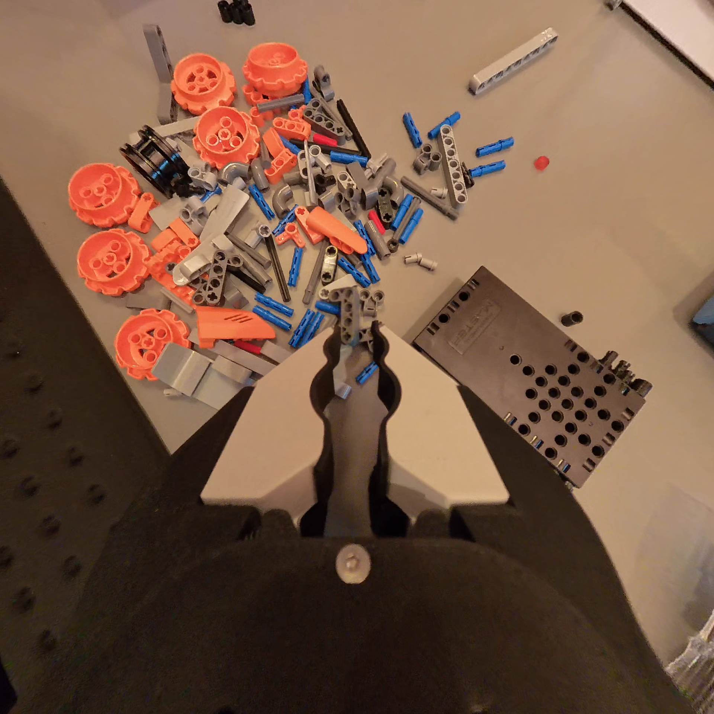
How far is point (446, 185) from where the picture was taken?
0.192 m
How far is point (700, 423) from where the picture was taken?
0.169 m
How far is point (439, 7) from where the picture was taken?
0.214 m
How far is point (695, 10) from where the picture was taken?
0.210 m
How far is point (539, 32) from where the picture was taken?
0.211 m
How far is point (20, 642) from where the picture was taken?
0.132 m
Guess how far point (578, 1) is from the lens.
0.215 m
